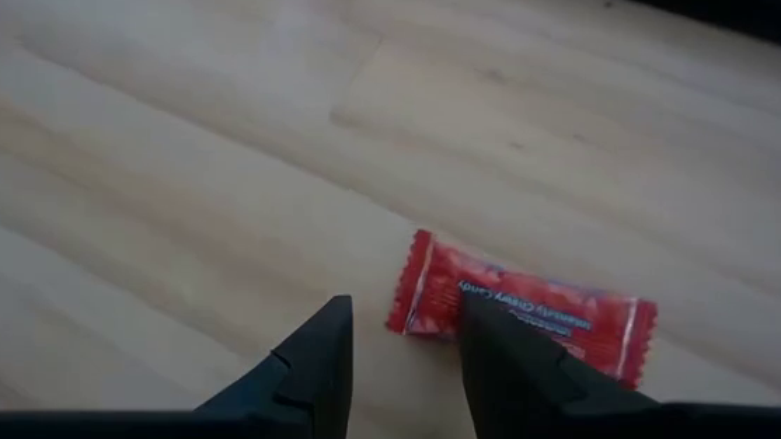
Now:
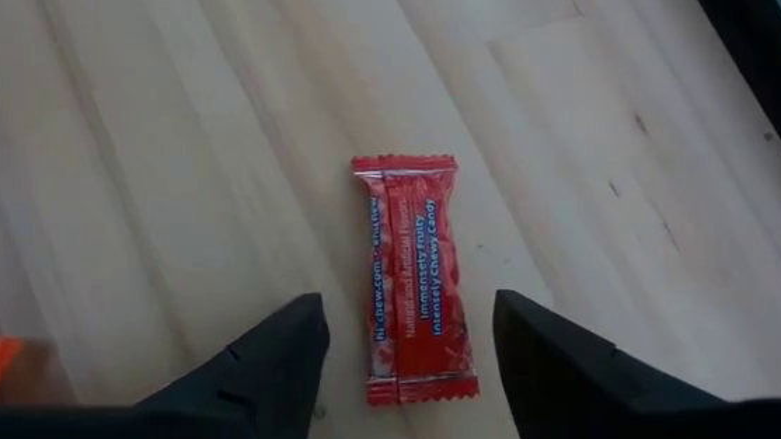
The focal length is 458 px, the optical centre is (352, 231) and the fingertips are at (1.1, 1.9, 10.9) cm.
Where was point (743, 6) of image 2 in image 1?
out of view
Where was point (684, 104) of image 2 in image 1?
[520, 34]
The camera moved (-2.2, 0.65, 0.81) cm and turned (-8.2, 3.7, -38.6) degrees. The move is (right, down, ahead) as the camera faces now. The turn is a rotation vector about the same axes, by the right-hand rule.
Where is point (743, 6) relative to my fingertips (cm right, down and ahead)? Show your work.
In image 1: out of view, so can't triangulate
Depth by eye: about 17.1 cm
Right of the camera: about 14.8 cm
Down from the camera: about -8.5 cm
Offset = (right, down, depth) - fingertips = (14.8, -8.5, 17.1) - (1.1, 1.9, 10.9) = (13.7, -10.4, 6.2) cm
If I closed now, would that point be between the fingertips? no
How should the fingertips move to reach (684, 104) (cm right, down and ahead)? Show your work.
In image 1: (520, 34)
Lens distortion: small
Without the rotation = (520, 34) rotated by (8.2, -3.7, 38.6) degrees = (606, 110)
Disparity in x = 606 - 684 = -78 px
Pixels from centre = 606 - 352 = 254 px
Depth = (focal length * move right - pixels from centre * move ahead) / disparity = (458 * (-2.2) - 254 * 0.81) / (-78) = (-1007.6 - 205.74) / (-78) = -1213.34 / (-78) = 15.6 cm
Right of the camera: about 11.5 cm
Down from the camera: about -4.4 cm
Offset = (right, down, depth) - fingertips = (11.5, -4.4, 15.6) - (1.1, 1.9, 10.9) = (10.4, -6.3, 4.7) cm
If I closed now, would that point be between the fingertips? no
